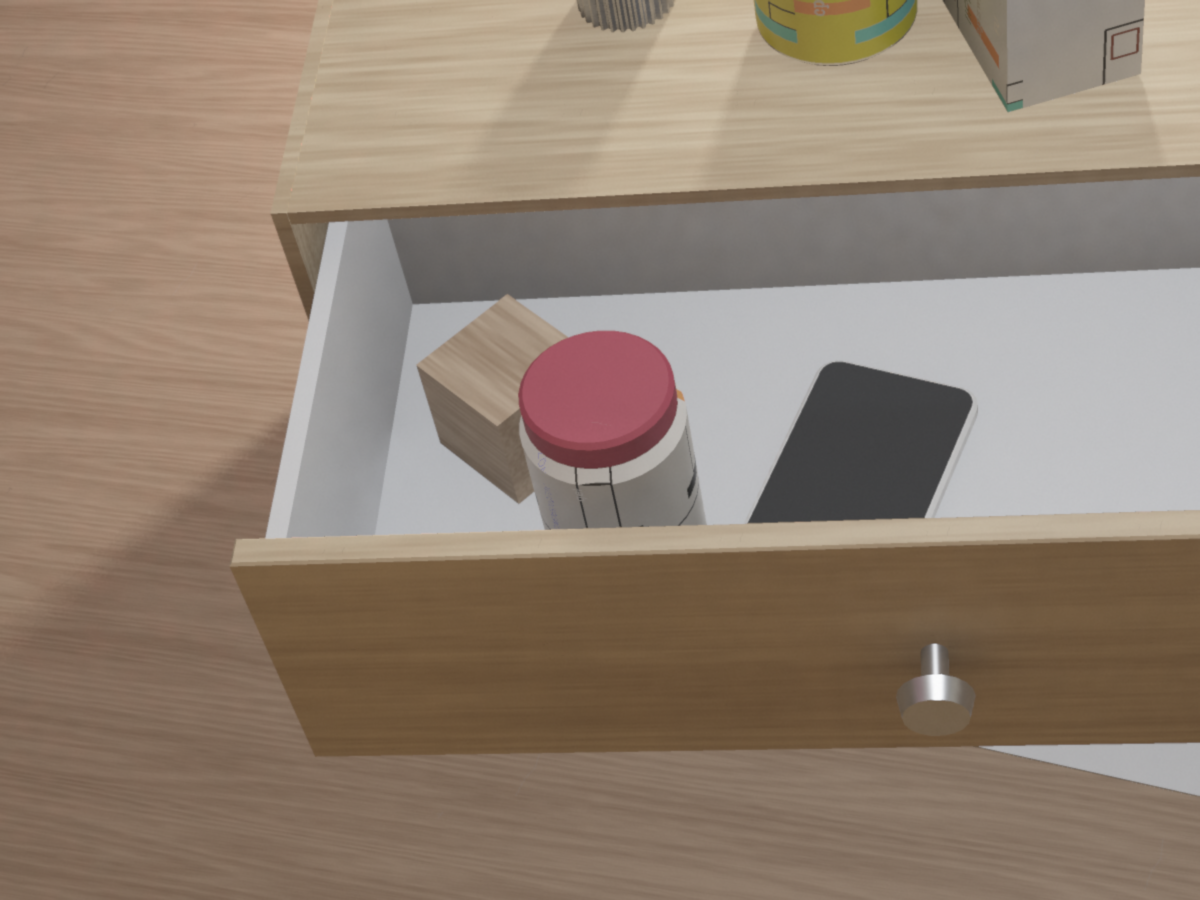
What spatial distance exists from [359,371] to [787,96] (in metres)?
0.213

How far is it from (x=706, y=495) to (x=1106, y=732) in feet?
0.658

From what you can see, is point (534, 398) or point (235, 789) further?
point (235, 789)

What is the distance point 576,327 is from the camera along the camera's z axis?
3.388 ft

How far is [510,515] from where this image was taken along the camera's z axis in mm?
969

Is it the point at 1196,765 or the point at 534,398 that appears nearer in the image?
the point at 534,398

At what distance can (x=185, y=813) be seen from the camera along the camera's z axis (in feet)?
3.533

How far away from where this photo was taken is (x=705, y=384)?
3.281 feet

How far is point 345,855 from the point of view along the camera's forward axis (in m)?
1.050

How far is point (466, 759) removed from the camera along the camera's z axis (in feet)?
3.523

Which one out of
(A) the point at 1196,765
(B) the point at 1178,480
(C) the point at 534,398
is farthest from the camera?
(A) the point at 1196,765

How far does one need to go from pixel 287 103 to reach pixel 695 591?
2.252 ft

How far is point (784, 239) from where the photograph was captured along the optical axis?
1006mm

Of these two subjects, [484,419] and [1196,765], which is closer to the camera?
[484,419]

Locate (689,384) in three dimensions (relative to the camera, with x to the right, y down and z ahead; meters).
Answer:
(0.039, -0.029, 1.001)

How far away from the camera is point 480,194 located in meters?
0.897

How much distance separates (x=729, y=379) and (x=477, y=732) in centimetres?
21.1

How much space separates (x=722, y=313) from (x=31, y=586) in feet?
1.327

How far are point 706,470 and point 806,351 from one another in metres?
0.078

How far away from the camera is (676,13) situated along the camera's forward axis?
0.950 metres

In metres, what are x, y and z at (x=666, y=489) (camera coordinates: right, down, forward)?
(0.025, 0.015, 0.864)

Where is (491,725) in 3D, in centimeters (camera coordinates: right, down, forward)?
(-4.2, 10.7, 87.9)

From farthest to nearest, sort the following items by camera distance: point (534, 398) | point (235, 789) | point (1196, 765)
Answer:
1. point (235, 789)
2. point (1196, 765)
3. point (534, 398)
